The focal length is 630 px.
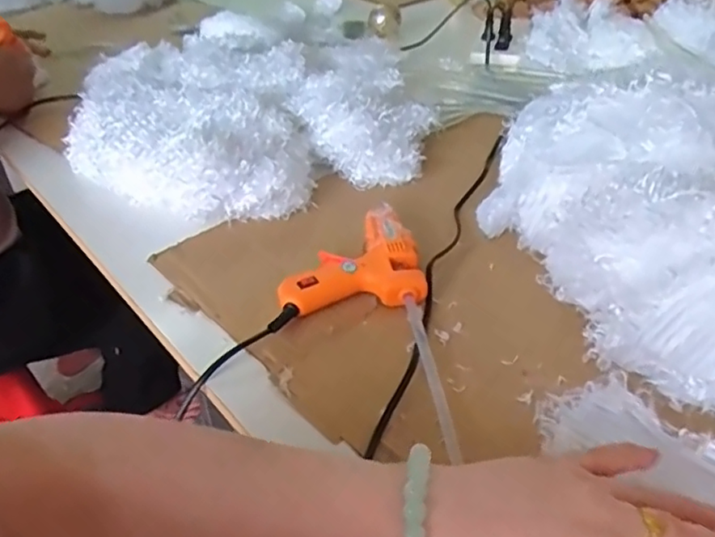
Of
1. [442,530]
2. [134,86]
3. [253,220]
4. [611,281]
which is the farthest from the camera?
[134,86]

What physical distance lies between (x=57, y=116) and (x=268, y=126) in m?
0.44

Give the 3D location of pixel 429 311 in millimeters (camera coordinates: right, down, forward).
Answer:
(55, 33, 480)

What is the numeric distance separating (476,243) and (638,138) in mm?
161

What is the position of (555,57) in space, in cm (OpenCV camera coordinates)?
(28.4, -30.3, 90.4)

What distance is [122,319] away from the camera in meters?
1.18

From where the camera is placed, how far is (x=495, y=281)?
51.3cm

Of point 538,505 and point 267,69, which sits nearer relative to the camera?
point 538,505

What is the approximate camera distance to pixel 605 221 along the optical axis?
0.42 metres

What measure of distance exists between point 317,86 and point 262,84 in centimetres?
6.8

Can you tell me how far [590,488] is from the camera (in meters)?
0.28

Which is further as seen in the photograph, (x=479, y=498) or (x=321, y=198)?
(x=321, y=198)

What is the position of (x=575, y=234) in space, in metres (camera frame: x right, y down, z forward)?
(0.157, -0.025, 0.454)

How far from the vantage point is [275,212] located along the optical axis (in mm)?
603

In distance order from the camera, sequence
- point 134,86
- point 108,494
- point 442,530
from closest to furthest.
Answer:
point 108,494
point 442,530
point 134,86

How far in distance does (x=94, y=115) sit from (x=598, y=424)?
574 millimetres

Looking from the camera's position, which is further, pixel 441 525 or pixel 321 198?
pixel 321 198

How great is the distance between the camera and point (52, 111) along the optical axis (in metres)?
0.90

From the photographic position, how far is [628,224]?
16.43 inches

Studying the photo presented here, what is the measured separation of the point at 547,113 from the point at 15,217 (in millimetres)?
771

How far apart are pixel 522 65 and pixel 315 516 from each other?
0.79 metres

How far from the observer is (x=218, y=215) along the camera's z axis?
1.956 ft

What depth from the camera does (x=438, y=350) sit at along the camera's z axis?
45.1 centimetres
